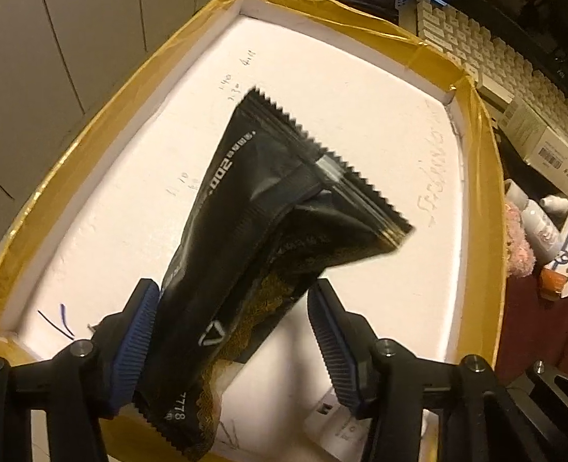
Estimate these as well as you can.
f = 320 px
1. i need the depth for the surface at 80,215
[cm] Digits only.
14.0
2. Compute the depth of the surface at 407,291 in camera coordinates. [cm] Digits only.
17.4
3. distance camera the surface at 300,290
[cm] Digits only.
10.6
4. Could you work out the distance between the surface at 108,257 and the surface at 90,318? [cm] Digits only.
3.2
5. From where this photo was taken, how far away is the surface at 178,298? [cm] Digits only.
9.9
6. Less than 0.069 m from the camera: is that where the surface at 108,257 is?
No
